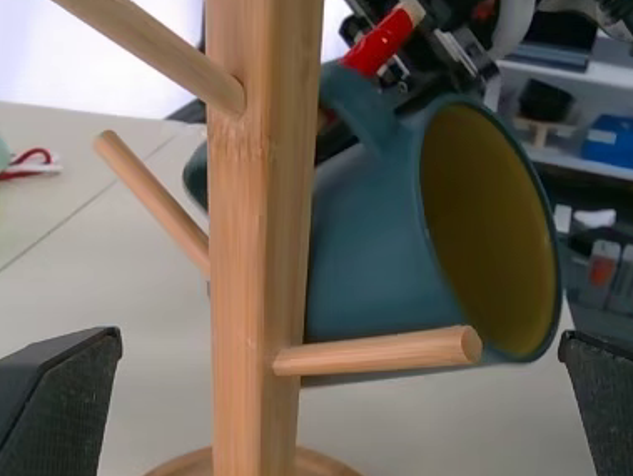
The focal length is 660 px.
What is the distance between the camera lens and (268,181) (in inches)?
6.56

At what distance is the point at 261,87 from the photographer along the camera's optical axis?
0.157 m

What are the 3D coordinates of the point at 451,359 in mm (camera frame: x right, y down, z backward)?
(31, 29, -153)

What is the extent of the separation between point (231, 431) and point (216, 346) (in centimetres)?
3.0

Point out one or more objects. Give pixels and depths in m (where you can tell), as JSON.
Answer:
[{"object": "post", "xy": [266, 227], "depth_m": 0.172}, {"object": "mug", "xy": [425, 227]}]

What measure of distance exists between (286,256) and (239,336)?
2.8cm

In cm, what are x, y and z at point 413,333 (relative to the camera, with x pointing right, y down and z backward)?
(2.4, 2.3, -16.1)

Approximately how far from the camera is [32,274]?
0.454 meters

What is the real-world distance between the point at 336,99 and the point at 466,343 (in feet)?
0.249

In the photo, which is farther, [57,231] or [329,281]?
[57,231]

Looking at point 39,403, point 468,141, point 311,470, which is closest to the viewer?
point 39,403

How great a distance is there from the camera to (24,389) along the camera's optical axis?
70mm

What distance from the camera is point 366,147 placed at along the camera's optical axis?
19.1 cm

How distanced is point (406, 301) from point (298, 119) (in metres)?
0.054

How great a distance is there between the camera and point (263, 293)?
0.180 m

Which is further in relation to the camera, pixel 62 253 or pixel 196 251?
pixel 62 253

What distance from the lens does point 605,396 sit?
0.088m

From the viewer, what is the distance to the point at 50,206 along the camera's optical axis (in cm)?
56.1
